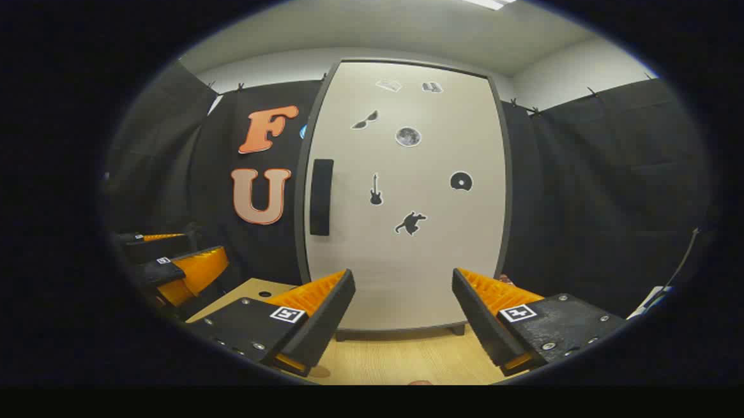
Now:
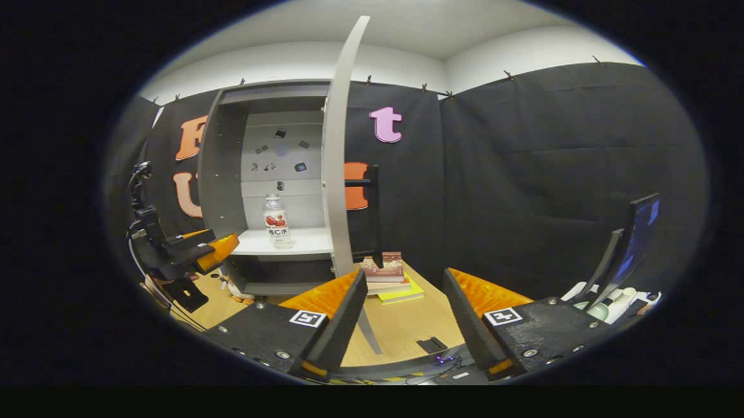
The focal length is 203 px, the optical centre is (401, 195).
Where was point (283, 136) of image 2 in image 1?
hidden
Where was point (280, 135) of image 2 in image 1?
hidden
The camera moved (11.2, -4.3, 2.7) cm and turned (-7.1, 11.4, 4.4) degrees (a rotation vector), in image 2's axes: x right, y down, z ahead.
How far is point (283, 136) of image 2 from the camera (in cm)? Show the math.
Same point in image 1: hidden, so can't triangulate
Depth ≈ 71.6 cm
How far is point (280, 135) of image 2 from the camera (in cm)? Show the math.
Same point in image 1: hidden, so can't triangulate
Depth ≈ 70.8 cm
